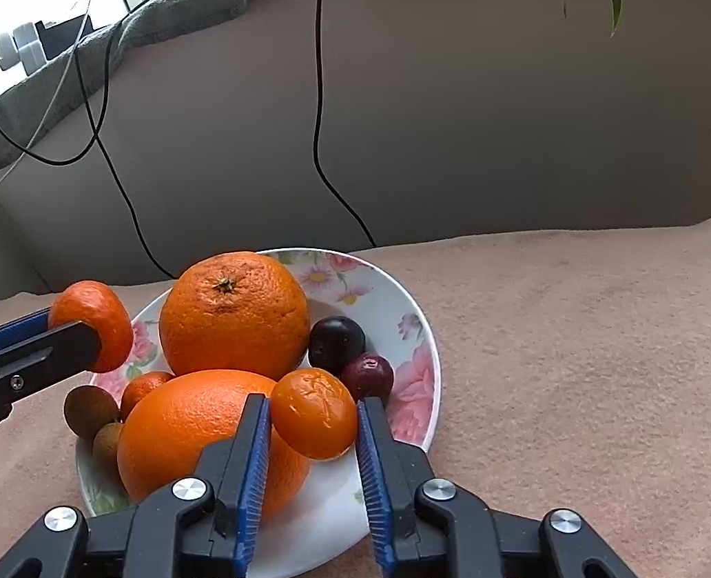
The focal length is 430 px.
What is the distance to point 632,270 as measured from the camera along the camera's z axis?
0.703ft

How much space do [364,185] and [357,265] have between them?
0.189 meters

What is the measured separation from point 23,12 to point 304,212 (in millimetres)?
632

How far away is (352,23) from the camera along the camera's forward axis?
289 millimetres

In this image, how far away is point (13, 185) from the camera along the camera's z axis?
0.400m

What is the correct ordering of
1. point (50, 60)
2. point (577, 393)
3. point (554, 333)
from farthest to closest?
point (50, 60), point (554, 333), point (577, 393)

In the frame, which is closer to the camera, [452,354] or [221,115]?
[452,354]

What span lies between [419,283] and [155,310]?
153mm

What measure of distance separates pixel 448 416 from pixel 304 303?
0.083 metres

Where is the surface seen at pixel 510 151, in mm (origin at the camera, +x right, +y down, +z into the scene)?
(143, -124, 355)

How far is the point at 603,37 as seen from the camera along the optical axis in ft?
0.890

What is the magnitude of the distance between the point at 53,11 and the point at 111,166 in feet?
1.738

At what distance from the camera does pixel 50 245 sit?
1.534 feet

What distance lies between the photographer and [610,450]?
14.8 centimetres

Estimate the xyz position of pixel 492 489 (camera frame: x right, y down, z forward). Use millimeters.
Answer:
(57, 79, 151)

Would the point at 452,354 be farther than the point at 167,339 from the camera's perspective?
Yes

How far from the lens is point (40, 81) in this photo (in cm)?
31.1

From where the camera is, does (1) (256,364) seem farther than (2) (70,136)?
No

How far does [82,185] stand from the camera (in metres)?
0.394

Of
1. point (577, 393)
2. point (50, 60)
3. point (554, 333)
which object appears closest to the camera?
point (577, 393)

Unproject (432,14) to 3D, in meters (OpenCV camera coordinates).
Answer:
(0.066, -0.215, 0.280)

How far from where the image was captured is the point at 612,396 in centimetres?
16.5

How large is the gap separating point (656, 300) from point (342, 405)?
0.634 feet
